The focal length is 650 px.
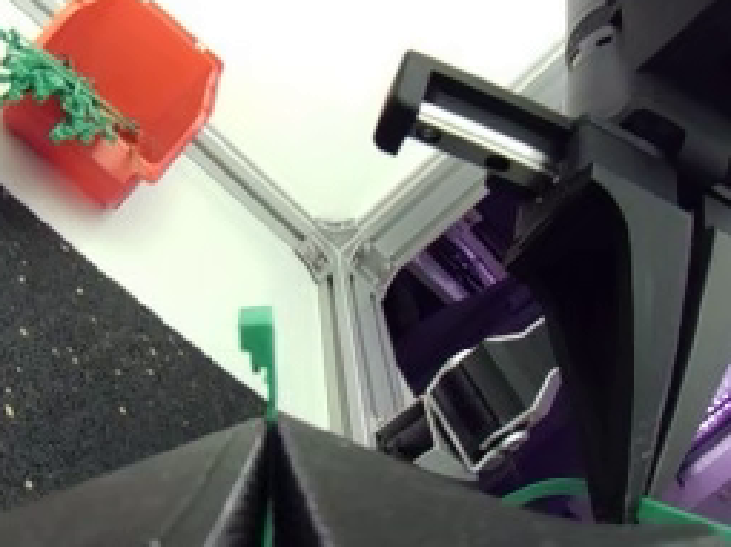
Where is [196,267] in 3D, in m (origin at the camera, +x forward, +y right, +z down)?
(0.572, -0.152, -0.005)

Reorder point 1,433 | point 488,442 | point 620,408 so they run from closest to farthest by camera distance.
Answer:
point 620,408
point 1,433
point 488,442

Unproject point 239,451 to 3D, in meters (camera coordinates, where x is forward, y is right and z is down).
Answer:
(0.083, -0.016, 0.024)

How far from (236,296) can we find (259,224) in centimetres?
20.0

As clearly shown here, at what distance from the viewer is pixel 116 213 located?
52.0 centimetres

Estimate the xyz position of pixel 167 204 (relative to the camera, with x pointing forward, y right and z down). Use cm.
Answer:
(61.6, -19.3, -6.8)

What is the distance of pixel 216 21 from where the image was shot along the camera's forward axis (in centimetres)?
71.8

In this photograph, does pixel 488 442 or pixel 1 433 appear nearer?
pixel 1 433

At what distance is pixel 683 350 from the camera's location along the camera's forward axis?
0.14 metres

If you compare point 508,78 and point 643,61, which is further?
point 508,78

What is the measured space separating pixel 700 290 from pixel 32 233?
0.39 metres

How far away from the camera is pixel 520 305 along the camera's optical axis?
106.6cm

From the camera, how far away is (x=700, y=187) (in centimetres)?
15.9

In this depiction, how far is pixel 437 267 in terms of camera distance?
158.1 cm

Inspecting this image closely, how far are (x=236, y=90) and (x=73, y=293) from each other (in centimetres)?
44.5

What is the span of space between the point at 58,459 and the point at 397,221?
1.967ft

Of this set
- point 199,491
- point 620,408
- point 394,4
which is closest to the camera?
point 199,491

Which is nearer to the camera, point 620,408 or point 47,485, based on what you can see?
point 620,408

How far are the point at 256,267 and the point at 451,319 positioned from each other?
1.654 ft

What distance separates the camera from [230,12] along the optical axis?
71.6 cm

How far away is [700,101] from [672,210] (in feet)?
0.12

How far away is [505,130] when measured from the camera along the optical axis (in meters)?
0.17

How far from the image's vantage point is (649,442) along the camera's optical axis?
0.13 metres
